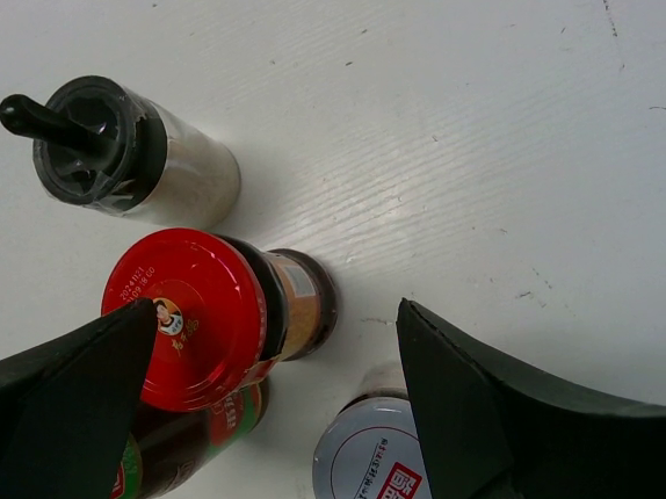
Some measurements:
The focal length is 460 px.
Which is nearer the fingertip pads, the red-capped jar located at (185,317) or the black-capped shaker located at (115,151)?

red-capped jar

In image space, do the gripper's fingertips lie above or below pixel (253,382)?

above

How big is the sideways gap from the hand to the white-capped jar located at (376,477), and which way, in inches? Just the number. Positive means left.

-1.5

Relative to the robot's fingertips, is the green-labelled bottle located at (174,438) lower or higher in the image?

lower

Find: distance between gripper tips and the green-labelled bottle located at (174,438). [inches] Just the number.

3.4

